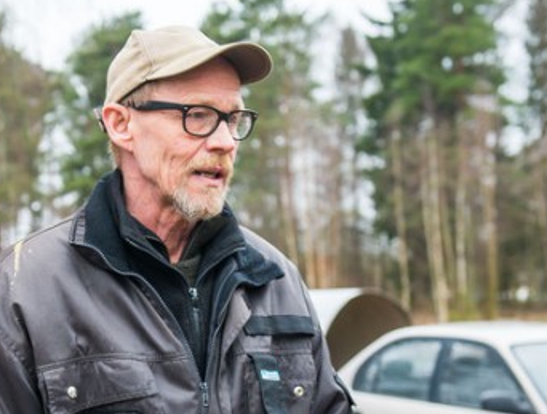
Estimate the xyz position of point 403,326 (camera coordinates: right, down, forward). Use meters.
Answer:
(1.16, 1.07, 7.90)

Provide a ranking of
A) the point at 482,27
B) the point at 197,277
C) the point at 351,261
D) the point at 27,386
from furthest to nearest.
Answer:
the point at 351,261, the point at 482,27, the point at 197,277, the point at 27,386

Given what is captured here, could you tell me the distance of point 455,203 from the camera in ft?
124

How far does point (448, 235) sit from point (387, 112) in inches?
219

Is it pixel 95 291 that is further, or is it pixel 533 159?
pixel 533 159

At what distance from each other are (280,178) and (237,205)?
3.20 m

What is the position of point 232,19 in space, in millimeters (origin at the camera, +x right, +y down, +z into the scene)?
(-1343, -6057, 29456)

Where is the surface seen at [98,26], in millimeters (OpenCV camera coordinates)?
(-2420, -2484, 12400)

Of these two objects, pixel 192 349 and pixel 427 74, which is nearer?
pixel 192 349

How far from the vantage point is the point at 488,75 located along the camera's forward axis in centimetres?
3415

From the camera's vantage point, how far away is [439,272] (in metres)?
35.3

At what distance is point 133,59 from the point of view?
2.11m

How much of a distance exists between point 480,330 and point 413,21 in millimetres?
28377

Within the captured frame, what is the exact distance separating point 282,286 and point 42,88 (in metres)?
12.2

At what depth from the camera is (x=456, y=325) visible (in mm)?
7584

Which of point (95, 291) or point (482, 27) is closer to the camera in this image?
point (95, 291)

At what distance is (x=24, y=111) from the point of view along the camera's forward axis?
13.7m

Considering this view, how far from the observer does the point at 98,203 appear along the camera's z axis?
2040 mm

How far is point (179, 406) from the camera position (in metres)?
1.82

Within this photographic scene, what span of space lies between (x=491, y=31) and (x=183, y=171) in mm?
32179

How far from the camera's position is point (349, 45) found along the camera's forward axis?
4263 centimetres

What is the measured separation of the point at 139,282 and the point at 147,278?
69 mm

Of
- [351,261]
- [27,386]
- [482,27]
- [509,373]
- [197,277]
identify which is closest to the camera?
[27,386]
